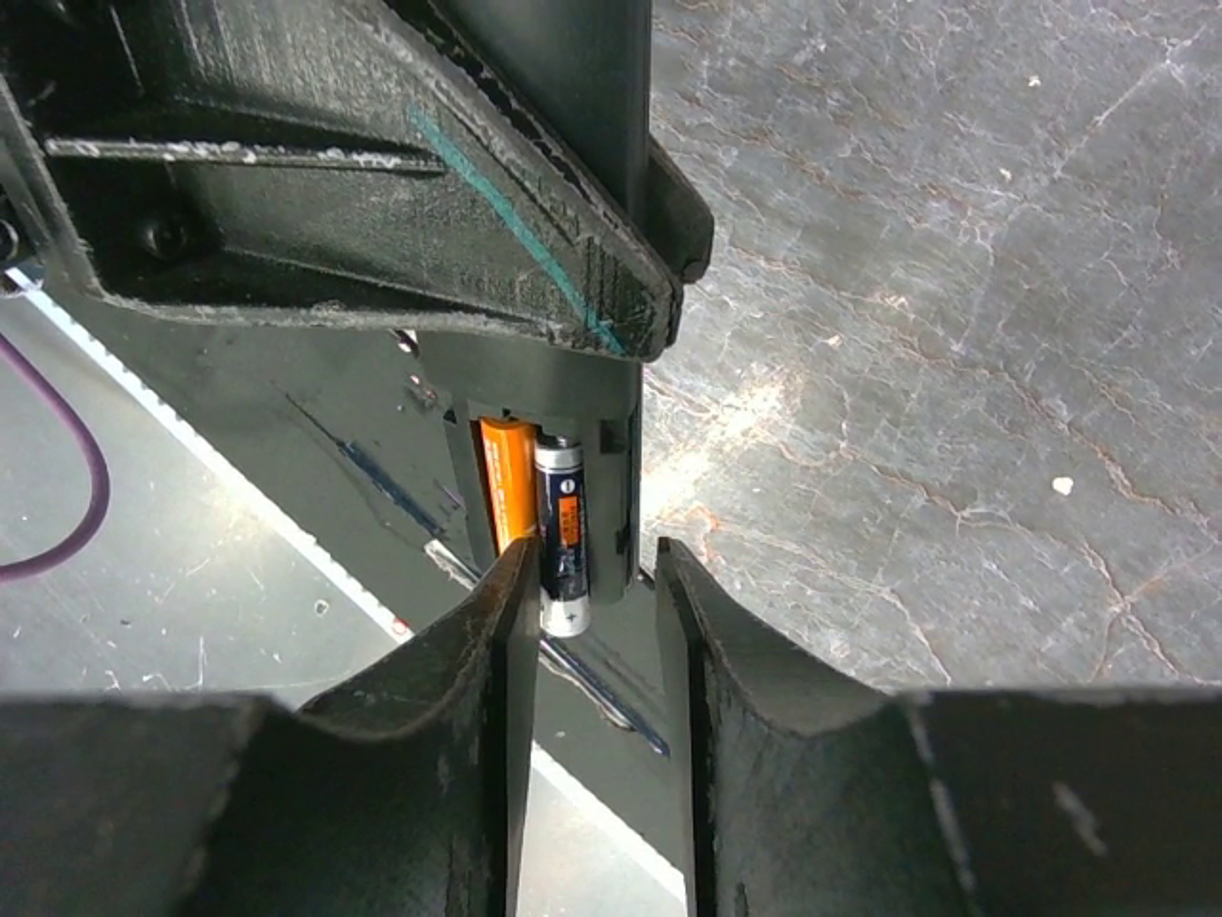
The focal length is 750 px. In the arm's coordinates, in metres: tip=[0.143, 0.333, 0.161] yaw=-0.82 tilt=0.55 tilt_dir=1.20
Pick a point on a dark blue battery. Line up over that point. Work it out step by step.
Dark blue battery: at (558, 526)
Where the gripper would land: (596, 551)
Error right in the picture ≈ -0.007 m
Error up in the picture ≈ 0.008 m
Picture right, in the arm's axes = (cos(yaw), sin(yaw)) = (cos(-0.82), sin(-0.82)) = (0.682, -0.731)
Picture up, in the arm's axes = (-sin(yaw), cos(yaw)) = (0.731, 0.682)
Move = error right × picture right + error up × picture up = -0.007 × (0.682, -0.731) + 0.008 × (0.731, 0.682) = (0.001, 0.011) m
Target = tip + move = (0.143, 0.333) + (0.001, 0.011) = (0.144, 0.344) m
Distance to move = √(0.001² + 0.011²) = 0.011 m
Lined up before the move (within 0.02 m)? 0.011 < 0.02, so yes
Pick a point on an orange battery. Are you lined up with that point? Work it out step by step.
Orange battery: at (506, 488)
Where the gripper would land: (596, 551)
Error right in the picture ≈ -0.016 m
Error up in the picture ≈ 0.015 m
Picture right, in the arm's axes = (cos(yaw), sin(yaw)) = (cos(-0.82), sin(-0.82)) = (0.682, -0.731)
Picture up, in the arm's axes = (-sin(yaw), cos(yaw)) = (0.731, 0.682)
Move = error right × picture right + error up × picture up = -0.016 × (0.682, -0.731) + 0.015 × (0.731, 0.682) = (0.000, 0.022) m
Target = tip + move = (0.143, 0.333) + (0.000, 0.022) = (0.143, 0.355) m
Distance to move = √(0.000² + 0.022²) = 0.022 m
Lined up (within 0.02 m)? 0.022 ≥ 0.02, so no
